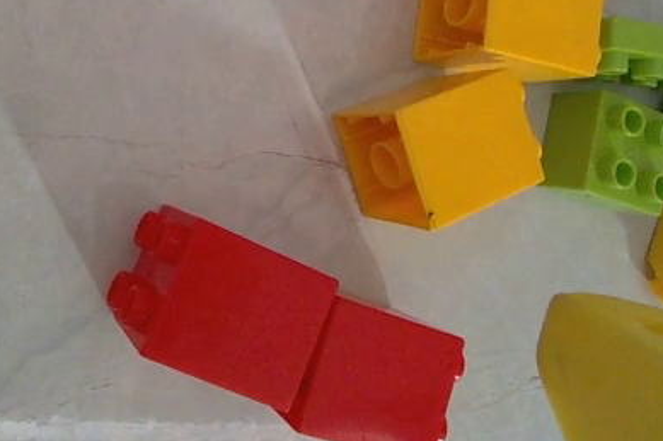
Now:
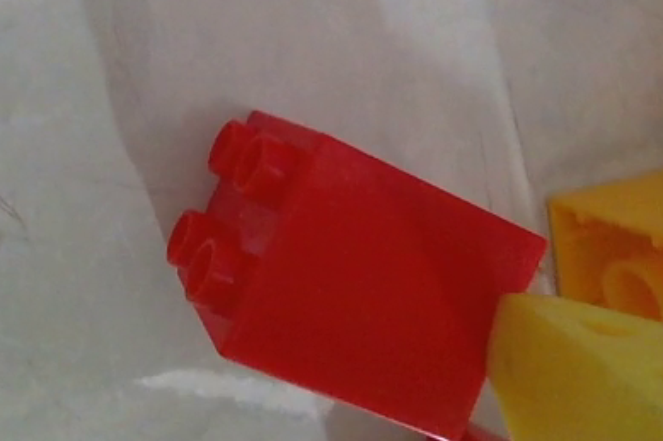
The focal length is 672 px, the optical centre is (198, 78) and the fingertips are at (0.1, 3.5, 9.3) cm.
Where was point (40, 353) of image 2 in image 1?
out of view
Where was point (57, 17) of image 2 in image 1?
out of view
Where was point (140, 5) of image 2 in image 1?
[37, 16]
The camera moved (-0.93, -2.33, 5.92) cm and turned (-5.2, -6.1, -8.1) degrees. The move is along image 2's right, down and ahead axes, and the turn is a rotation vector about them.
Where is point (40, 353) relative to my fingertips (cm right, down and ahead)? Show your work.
In image 1: out of view, so can't triangulate
Depth by eye ≈ 11.1 cm
Right of the camera = (x − centre x) × depth / focal length = (40 − 198) × 11.1 / 672 = -2.6 cm
Down from the camera = (y − centre y) × depth / focal length = (353 − 78) × 11.1 / 672 = 4.5 cm
From the fingertips = (right, down, depth) − fingertips = (-2.6, 4.5, 11.1) − (0.1, 3.5, 9.3) = (-2.7, 1.0, 1.8) cm
Would the fingertips close on that exact spot? maybe
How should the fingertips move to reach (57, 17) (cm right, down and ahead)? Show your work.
In image 1: out of view, so can't triangulate
Depth by eye ≈ 10.9 cm
Right of the camera = (x − centre x) × depth / focal length = (57 − 198) × 10.9 / 672 = -2.3 cm
Down from the camera = (y − centre y) × depth / focal length = (17 − 78) × 10.9 / 672 = -1.0 cm
From the fingertips = (right, down, depth) − fingertips = (-2.3, -1.0, 10.9) − (0.1, 3.5, 9.3) = (-2.4, -4.5, 1.6) cm
Would the fingertips close on that exact spot? no
